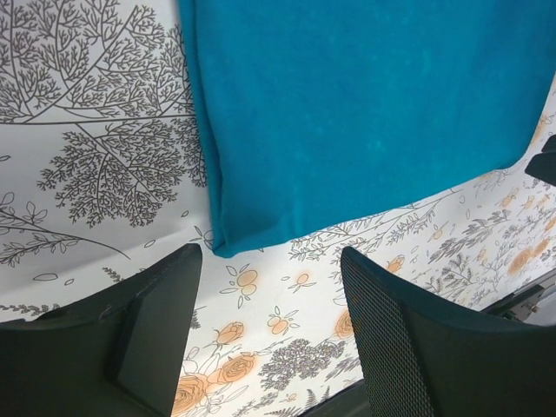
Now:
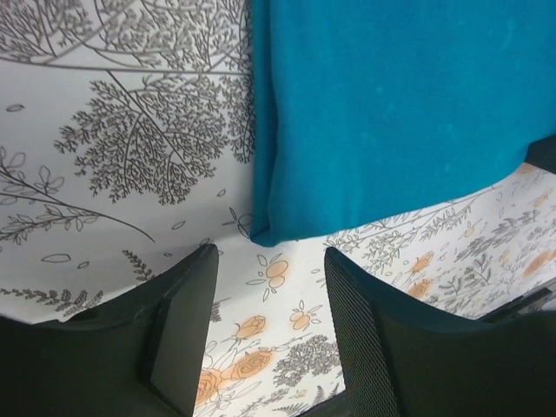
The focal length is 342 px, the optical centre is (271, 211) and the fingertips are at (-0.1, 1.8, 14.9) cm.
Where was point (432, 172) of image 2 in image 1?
[368, 183]
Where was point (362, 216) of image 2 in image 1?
[306, 225]
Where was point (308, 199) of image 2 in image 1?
[258, 214]
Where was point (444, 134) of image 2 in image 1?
[374, 150]
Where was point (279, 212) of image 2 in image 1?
[231, 226]
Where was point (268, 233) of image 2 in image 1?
[225, 245]
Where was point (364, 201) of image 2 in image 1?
[305, 211]
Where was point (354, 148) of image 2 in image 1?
[290, 166]
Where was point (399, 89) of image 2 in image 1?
[328, 114]
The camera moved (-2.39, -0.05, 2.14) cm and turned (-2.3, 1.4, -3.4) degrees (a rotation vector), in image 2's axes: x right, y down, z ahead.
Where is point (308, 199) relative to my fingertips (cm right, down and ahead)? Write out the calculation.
In image 1: (258, 214)
Lens distortion: small
With the camera's turn undone = (258, 214) rotated by (2.3, -1.4, 3.4) degrees = (250, 199)
Shift in x = 250 - 308 = -58 px
Pixels from centre = 250 - 271 = -21 px
Depth = (focal length × move right - pixels from centre × move ahead) / shift = (342 × (-2.39) - (-21) × 2.14) / (-58) = (-817.38 - (-44.94)) / (-58) = -772.44 / (-58) = 13.3 cm
Right of the camera = (x - centre x) × depth / focal length = (308 - 271) × 13.3 / 342 = 1.4 cm
Down from the camera = (y - centre y) × depth / focal length = (199 - 211) × 13.3 / 342 = -0.5 cm
Offset = (right, down, depth) - fingertips = (1.4, -0.5, 13.3) - (-0.1, 1.8, 14.9) = (1.5, -2.3, -1.6) cm
Between the fingers? no
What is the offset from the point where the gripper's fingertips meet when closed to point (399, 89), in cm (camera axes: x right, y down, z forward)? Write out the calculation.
In image 1: (328, 114)
Lens distortion: small
With the camera's turn undone = (328, 114) rotated by (2.3, -1.4, 3.4) degrees = (326, 103)
Shift in x = 326 - 399 = -73 px
Pixels from centre = 326 - 271 = 55 px
Depth = (focal length × move right - pixels from centre × move ahead) / shift = (342 × (-2.39) - 55 × 2.14) / (-73) = (-817.38 - 117.7) / (-73) = -935.08 / (-73) = 12.8 cm
Right of the camera = (x - centre x) × depth / focal length = (399 - 271) × 12.8 / 342 = 4.8 cm
Down from the camera = (y - centre y) × depth / focal length = (89 - 211) × 12.8 / 342 = -4.6 cm
Offset = (right, down, depth) - fingertips = (4.8, -4.6, 12.8) - (-0.1, 1.8, 14.9) = (4.9, -6.4, -2.1) cm
Between the fingers? no
